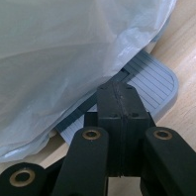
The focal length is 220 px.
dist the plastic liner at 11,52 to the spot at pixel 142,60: 78 mm
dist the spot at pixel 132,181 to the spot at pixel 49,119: 52 mm
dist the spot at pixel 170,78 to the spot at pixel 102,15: 60 mm
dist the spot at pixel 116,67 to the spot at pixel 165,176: 52 mm
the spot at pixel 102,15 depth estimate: 73 mm
